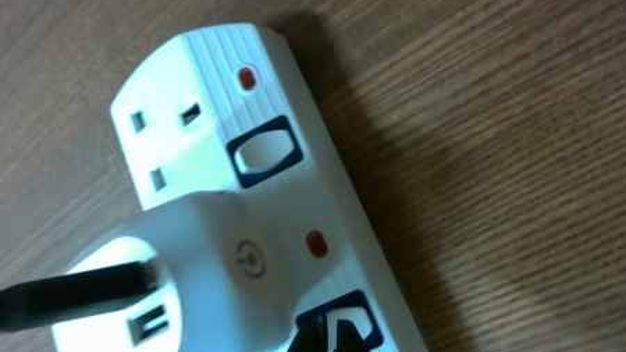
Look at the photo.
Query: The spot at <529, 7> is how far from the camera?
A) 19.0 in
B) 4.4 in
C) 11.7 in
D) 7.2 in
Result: B
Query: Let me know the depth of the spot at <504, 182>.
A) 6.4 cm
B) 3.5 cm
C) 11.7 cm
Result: C
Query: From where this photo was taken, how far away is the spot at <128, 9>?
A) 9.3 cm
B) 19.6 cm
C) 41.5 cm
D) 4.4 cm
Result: B
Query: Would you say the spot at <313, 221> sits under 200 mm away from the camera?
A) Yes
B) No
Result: A
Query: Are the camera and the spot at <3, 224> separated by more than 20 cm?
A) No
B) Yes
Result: B
